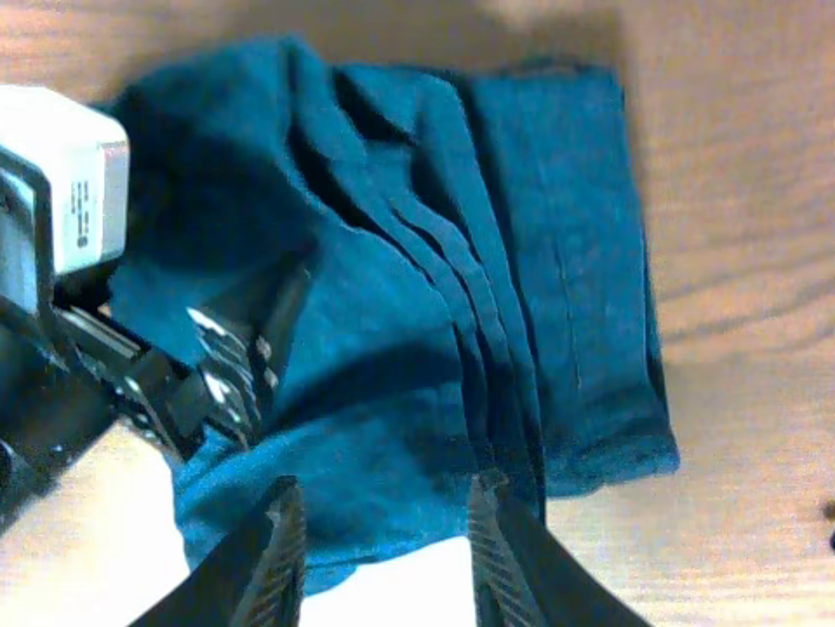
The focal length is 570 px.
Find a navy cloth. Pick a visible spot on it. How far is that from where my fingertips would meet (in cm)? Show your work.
Where the fingertips would meet: at (381, 518), depth ≈ 9.5 cm
Navy cloth: at (475, 366), depth ≈ 28.4 cm
Ahead = object depth - fingertip depth = 28.4 - 9.5 = 18.9 cm
Right of the fingertips ≈ 4.7 cm
Down from the fingertips ≈ -0.7 cm
Straight-line distance = √(ahead² + right² + down²) = √(18.9² + 4.7² + (-0.7)²) = 19.5 cm
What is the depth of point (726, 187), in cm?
28.7
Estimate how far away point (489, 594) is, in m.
0.078
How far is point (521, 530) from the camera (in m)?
0.075
